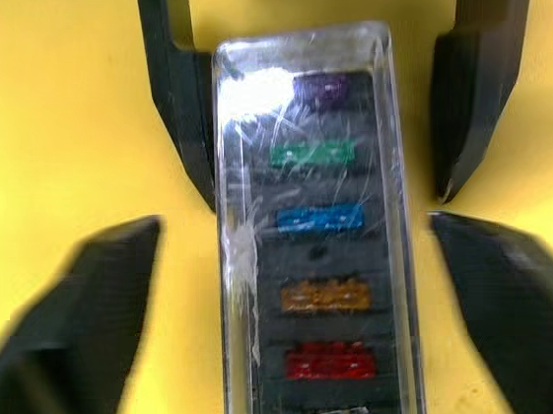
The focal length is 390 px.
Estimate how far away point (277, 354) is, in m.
0.09
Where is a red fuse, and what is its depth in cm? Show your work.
Position in the image: (339, 361)
Edge pixels: (287, 360), (374, 360)
Span in the image = 374 - 287 = 87 px
True span ≈ 2.0 cm
Distance from the camera = focal length · true span / span in the image = 390 · 2.0 / 87 = 9.0 cm
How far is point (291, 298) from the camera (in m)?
0.09
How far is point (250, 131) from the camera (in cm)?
10.6
